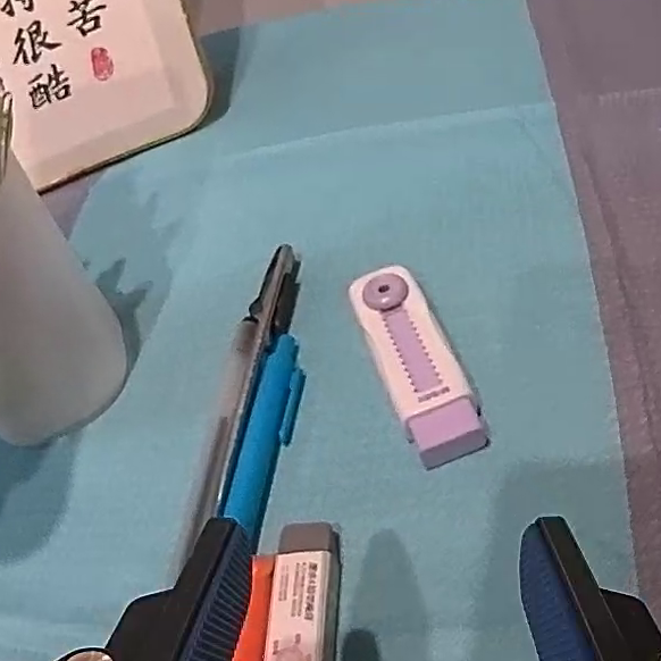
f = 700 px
Query: To crop this photo so the white eraser at x=301, y=634 stays in but the purple correction tape at x=418, y=367 is cut off, which side should I trim from, right or left?
Result: Right
Query: The cup at x=9, y=304 should sit in the middle of the final image. Trimming is not allowed, only adding canvas: which side, left or right?
Result: Left
Query: If a tool must reach the cup at x=9, y=304 from the side not facing the blue pen at x=270, y=424, is that right or left, from the camera's view?
Result: Left
Query: After turning this image a quarter turn counterclockwise, is the white eraser at x=301, y=634 above or below the purple correction tape at x=418, y=367?
Result: Below
